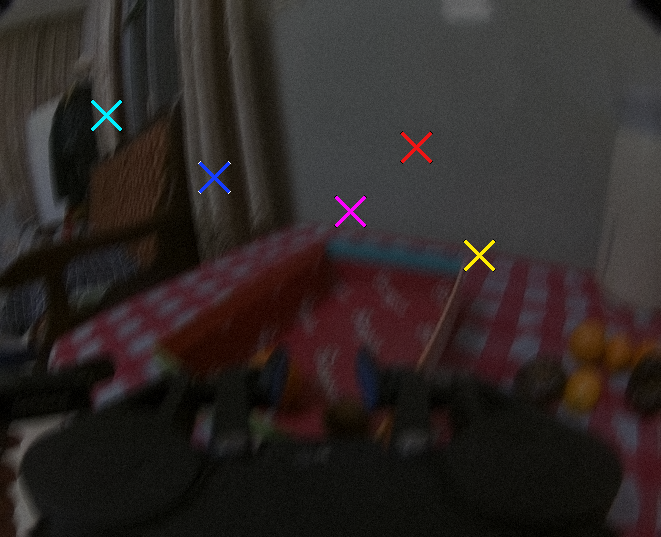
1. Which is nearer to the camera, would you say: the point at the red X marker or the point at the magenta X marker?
the point at the red X marker
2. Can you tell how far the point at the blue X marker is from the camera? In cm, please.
62.5 centimetres
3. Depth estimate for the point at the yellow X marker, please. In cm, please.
41.8 centimetres
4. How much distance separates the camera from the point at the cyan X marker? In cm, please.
134.5 centimetres
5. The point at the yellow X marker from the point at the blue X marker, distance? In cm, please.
55.1 centimetres
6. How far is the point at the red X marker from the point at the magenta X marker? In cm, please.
19.8 centimetres
